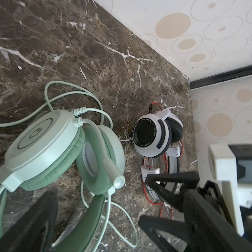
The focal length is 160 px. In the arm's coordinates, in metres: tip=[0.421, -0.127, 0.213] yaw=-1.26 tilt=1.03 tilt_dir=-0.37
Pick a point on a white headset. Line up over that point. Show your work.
White headset: pixel (145, 134)
Where the gripper would land: (37, 181)
Error right in the image: about 0.241 m
Error up in the image: about 0.068 m
Image right, in the arm's axes = (cos(yaw), sin(yaw)) = (cos(-1.26), sin(-1.26)) = (0.306, -0.952)
Image up, in the arm's axes = (-sin(yaw), cos(yaw)) = (0.952, 0.306)
Move = error right * image right + error up * image up = 0.241 * (0.306, -0.952) + 0.068 * (0.952, 0.306) = (0.138, -0.209) m
New position = tip + move = (0.421, -0.127) + (0.138, -0.209) = (0.559, -0.336) m
Length of the move = sqrt(0.138^2 + (-0.209)^2) = 0.250 m
Already lined up (within 0.02 m)? 0.250 >= 0.02, so no
